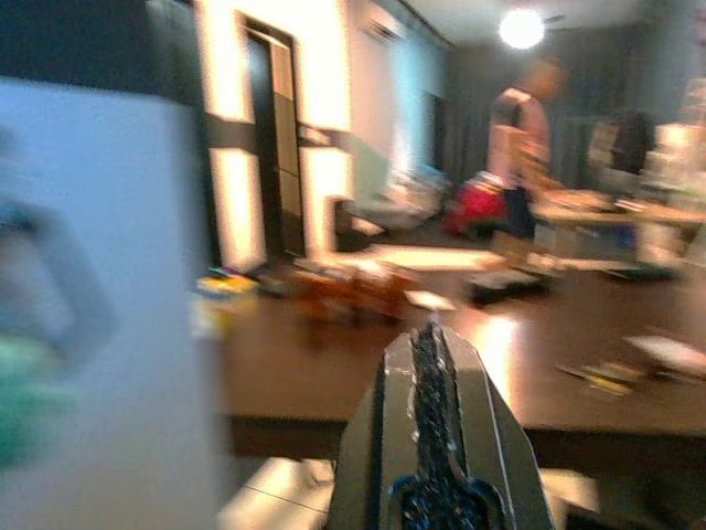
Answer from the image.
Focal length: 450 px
Measured from the camera, the spot at x=245, y=307 is 83.8 cm away.
Seen from the camera, the spot at x=412, y=487 lies at a depth of 6.7 cm.
Depth comparison of the spot at x=377, y=426 and the spot at x=609, y=304: the farther is the spot at x=609, y=304.
The depth at the spot at x=391, y=414 is 7.8 cm.
Of the spot at x=389, y=440 and the spot at x=404, y=303, the shallower in depth is the spot at x=389, y=440.
From the spot at x=391, y=414 to the spot at x=377, y=426 it is 0.3 cm.
